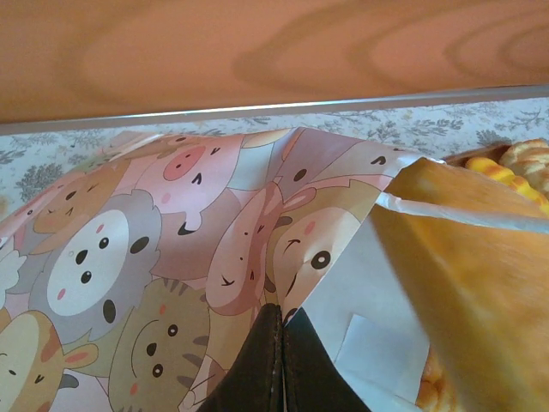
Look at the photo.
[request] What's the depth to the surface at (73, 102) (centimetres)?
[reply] about 44.2 centimetres
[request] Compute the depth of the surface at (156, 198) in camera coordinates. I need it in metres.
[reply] about 0.196 metres
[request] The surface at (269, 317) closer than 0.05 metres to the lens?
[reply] no
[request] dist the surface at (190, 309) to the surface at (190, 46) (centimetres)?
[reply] about 37.0 centimetres
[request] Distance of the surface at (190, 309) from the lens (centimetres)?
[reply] about 15.3 centimetres
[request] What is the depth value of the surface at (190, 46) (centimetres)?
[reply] about 42.0 centimetres
